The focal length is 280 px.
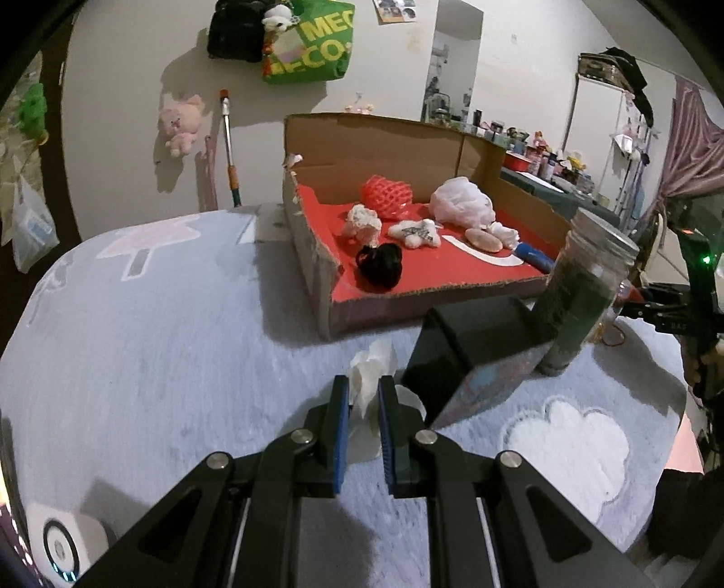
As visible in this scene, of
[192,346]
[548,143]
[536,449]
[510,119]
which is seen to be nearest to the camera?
[536,449]

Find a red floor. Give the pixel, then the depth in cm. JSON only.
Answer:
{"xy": [453, 276], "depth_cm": 26.4}

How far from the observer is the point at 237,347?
0.580 ft

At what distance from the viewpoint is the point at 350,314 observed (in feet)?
0.591

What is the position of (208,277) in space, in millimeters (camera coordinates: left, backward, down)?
(143, -229, -33)

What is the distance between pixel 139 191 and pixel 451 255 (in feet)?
4.290

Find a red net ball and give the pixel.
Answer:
[387,197]

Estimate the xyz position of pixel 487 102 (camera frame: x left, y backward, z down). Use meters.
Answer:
(-0.689, -1.094, -1.170)

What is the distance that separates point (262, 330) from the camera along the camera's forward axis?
0.628 feet

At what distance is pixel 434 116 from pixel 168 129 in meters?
1.217

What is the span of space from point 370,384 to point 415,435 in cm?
4.1

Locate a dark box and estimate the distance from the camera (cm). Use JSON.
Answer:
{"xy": [480, 348], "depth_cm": 11.5}

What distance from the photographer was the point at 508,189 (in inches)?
15.31

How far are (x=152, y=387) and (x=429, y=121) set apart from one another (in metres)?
1.483

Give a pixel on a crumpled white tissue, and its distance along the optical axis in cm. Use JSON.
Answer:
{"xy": [369, 378], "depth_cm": 11.9}

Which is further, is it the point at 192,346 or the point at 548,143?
the point at 548,143

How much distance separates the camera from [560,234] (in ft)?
1.035

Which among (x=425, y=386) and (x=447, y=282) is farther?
(x=447, y=282)

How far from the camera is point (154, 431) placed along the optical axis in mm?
118

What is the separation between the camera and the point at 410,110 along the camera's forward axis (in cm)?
105.1

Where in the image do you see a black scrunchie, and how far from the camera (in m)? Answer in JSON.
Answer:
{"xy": [380, 267], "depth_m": 0.216}

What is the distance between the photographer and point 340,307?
0.172 metres
